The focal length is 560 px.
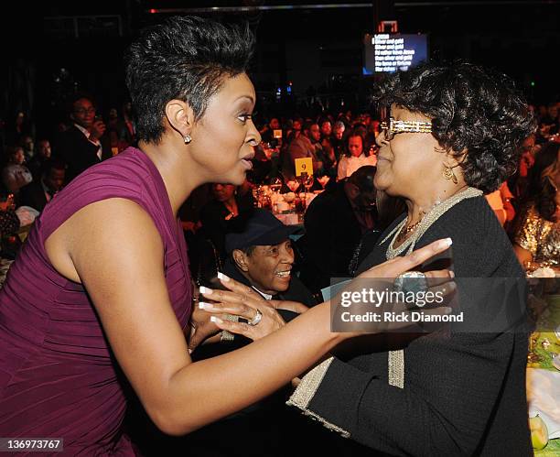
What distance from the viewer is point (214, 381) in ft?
3.47

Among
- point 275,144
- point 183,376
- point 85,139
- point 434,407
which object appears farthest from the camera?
point 275,144

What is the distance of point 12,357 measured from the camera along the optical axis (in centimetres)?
134

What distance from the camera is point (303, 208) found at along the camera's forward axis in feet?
21.0

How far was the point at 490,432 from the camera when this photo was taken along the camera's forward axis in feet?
4.48

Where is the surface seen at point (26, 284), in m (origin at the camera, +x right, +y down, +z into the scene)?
(-0.60, 0.13, 1.33)

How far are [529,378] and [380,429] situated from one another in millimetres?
1146

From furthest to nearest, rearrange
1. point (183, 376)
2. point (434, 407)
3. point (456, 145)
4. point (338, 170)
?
1. point (338, 170)
2. point (456, 145)
3. point (434, 407)
4. point (183, 376)

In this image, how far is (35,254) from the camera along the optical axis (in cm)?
132

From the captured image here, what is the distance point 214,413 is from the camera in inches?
42.2

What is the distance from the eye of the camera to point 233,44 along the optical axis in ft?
4.77

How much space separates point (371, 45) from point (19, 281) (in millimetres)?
9948

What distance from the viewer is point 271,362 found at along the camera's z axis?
107cm

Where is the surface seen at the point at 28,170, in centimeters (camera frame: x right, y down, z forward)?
(-332, -76, 743)

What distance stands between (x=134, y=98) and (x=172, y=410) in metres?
0.83

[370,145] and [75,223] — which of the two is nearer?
[75,223]

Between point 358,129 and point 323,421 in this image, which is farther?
point 358,129

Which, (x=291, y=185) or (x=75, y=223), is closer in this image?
(x=75, y=223)

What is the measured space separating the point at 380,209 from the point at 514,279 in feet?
5.65

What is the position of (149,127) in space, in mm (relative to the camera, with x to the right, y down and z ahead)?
(-338, -261, 1454)

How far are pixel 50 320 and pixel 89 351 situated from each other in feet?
0.38

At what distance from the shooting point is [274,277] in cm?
350

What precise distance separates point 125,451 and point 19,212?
14.0 ft
